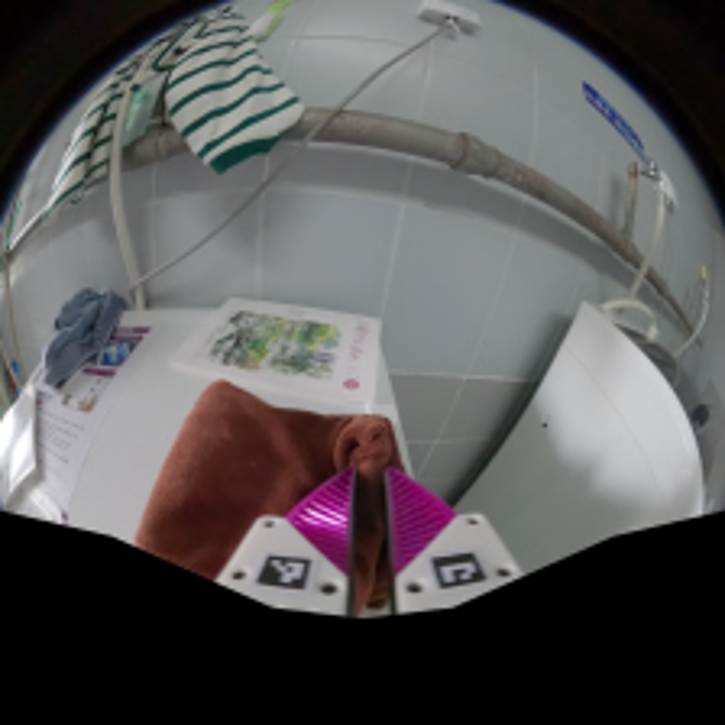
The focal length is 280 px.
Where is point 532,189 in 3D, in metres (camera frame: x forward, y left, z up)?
(0.272, -0.226, 0.230)

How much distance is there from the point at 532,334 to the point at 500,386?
0.139m

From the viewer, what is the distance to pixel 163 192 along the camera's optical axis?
29.1 cm

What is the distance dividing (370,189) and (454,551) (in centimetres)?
40.3

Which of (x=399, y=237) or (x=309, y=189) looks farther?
(x=399, y=237)

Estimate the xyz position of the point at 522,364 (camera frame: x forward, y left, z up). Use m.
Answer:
(0.549, -0.348, -0.005)

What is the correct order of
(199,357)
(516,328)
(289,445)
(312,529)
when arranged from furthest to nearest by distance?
(516,328), (199,357), (289,445), (312,529)

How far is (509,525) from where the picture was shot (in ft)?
1.556

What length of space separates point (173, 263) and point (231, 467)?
0.301 meters

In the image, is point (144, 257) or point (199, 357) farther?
point (144, 257)

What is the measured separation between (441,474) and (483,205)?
0.697 m

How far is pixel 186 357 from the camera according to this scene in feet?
0.926

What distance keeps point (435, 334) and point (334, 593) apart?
0.465 metres

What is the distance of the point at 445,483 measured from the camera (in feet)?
2.613

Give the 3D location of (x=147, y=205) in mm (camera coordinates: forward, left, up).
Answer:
(295, 349, 253)

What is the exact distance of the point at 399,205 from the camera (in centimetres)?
35.7

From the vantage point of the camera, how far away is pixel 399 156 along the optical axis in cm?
31.4

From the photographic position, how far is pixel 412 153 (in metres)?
0.254

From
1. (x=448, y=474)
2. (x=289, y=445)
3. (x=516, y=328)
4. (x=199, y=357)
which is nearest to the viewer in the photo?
(x=289, y=445)

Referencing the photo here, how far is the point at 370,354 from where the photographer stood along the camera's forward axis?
1.097 feet

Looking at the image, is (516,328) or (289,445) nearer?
(289,445)

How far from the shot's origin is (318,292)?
0.426 m

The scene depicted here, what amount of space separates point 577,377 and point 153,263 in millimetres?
743
